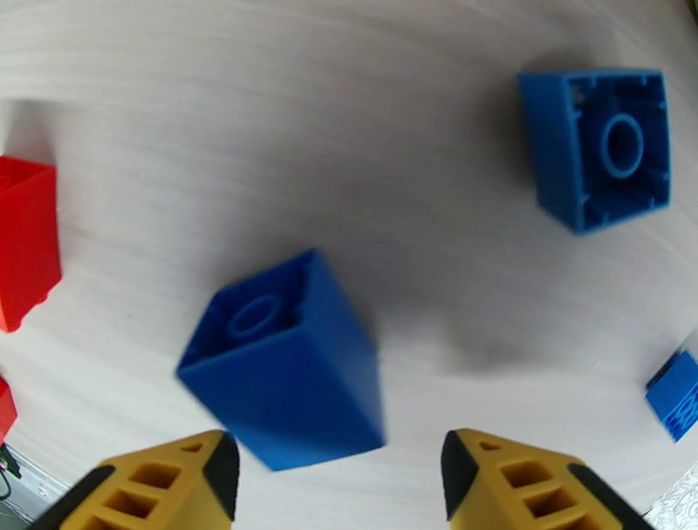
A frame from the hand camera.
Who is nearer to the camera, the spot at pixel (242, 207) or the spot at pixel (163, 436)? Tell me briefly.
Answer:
The spot at pixel (242, 207) is closer to the camera.
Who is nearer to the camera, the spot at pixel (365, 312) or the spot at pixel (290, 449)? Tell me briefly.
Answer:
The spot at pixel (290, 449) is closer to the camera.
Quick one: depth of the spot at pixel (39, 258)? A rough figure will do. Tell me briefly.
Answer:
Its depth is about 8 cm.
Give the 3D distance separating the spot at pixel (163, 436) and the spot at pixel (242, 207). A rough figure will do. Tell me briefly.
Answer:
11 cm
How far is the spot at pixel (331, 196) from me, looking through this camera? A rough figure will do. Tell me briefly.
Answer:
The camera is 8 cm from the spot at pixel (331, 196).
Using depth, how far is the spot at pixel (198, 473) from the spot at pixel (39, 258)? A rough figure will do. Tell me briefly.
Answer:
Roughly 7 cm in a straight line.
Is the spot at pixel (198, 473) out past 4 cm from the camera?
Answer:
yep
